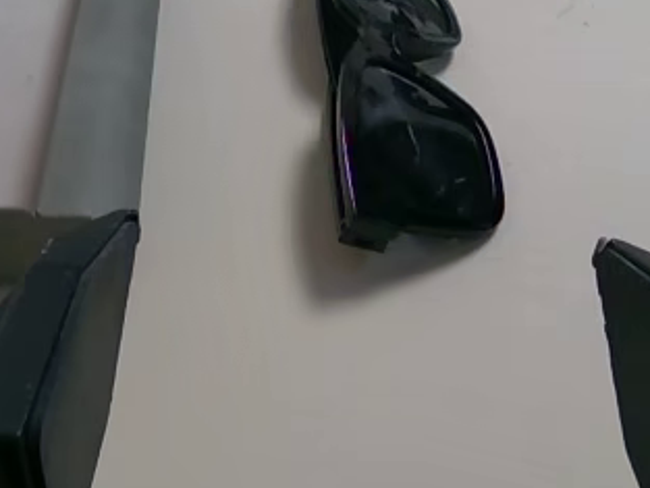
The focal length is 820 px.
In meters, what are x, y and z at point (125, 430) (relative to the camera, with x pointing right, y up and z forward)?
(-0.047, -0.043, 0.190)

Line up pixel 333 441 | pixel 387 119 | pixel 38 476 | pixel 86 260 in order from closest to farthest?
pixel 38 476 → pixel 86 260 → pixel 333 441 → pixel 387 119

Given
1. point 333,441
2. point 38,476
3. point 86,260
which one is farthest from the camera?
point 333,441

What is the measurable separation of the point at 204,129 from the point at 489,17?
0.122 metres

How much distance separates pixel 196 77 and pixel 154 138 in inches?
1.26

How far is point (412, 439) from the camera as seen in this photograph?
0.195 m

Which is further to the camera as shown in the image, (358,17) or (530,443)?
(358,17)

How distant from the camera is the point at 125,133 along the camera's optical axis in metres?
0.215

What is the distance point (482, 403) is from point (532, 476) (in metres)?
0.020

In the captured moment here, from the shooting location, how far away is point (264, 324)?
0.212 meters

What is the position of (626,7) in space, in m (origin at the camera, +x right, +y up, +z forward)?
(0.115, 0.091, 0.315)

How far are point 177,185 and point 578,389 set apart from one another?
0.401 ft

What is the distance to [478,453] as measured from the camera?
0.637 ft

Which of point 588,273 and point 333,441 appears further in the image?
point 588,273

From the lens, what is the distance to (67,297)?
97 millimetres

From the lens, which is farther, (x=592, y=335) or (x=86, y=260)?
(x=592, y=335)

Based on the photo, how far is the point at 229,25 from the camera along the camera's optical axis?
288mm

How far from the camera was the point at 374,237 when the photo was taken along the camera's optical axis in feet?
0.702

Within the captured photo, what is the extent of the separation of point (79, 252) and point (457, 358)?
0.413 ft

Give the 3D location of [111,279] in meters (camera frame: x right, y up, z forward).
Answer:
(-0.030, -0.005, 0.112)

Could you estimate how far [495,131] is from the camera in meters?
0.265

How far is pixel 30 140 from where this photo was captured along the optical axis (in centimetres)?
24.0

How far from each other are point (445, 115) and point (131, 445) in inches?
5.09
